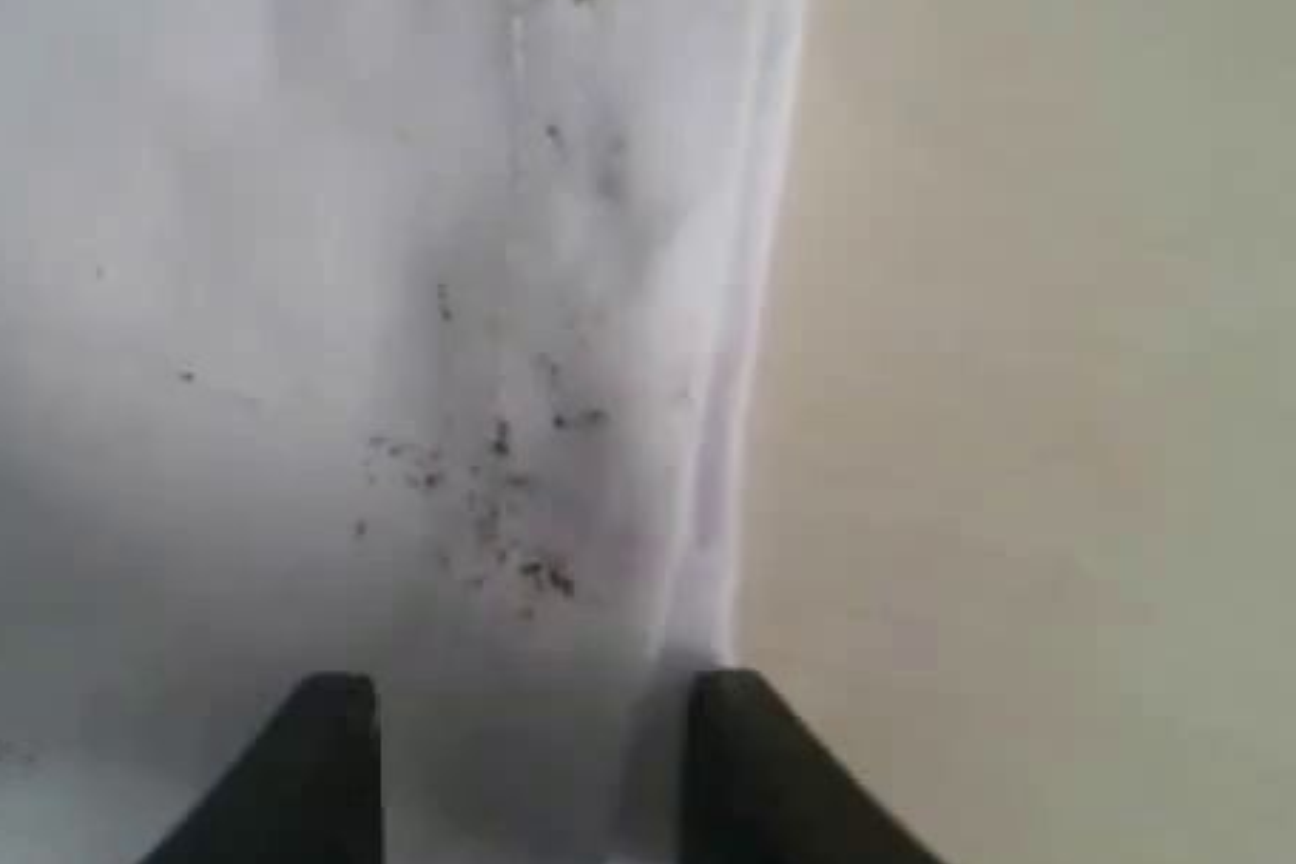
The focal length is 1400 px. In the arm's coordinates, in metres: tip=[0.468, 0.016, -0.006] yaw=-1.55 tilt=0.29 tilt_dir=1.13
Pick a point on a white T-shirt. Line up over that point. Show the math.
White T-shirt: at (191, 274)
Spot straight below the gripper: (572, 718)
Offset right in the image ≈ -0.039 m
Offset up in the image ≈ 0.039 m
Image right, in the arm's axes = (cos(yaw), sin(yaw)) = (cos(-1.55), sin(-1.55)) = (0.021, -1.000)
Image up, in the arm's axes = (-sin(yaw), cos(yaw)) = (1.000, 0.021)
Move = offset right * image right + offset up * image up = -0.039 * (0.021, -1.000) + 0.039 * (1.000, 0.021) = (0.038, 0.040) m
Target = tip + move = (0.468, 0.016) + (0.038, 0.040) = (0.506, 0.056) m
Distance to move = sqrt(0.038^2 + 0.040^2) = 0.055 m
Already lined up (within 0.02 m)? 0.055 >= 0.02, so no
